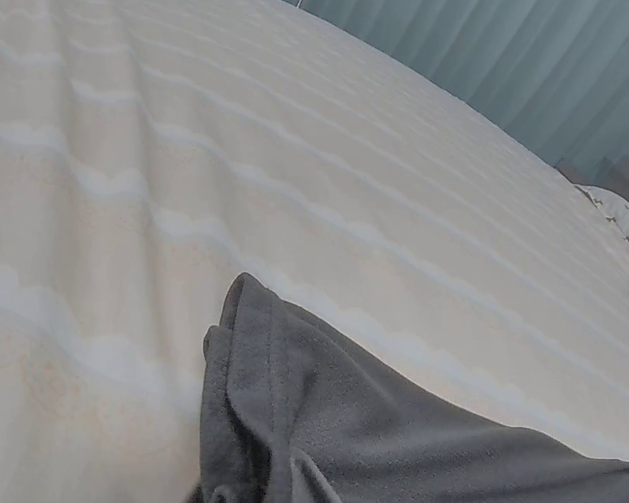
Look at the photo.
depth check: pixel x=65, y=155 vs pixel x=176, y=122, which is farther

pixel x=176, y=122

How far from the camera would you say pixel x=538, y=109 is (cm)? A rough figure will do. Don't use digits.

one hundred thirty-eight centimetres

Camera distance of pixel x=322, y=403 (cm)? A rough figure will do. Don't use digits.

thirteen centimetres

